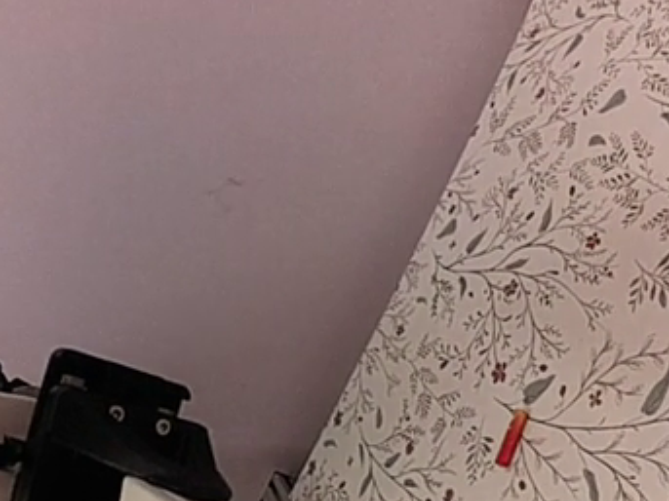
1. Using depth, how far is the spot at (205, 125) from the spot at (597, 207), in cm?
40.8 centimetres
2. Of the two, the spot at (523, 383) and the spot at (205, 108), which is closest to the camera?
the spot at (523, 383)
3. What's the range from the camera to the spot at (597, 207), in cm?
49.0 centimetres
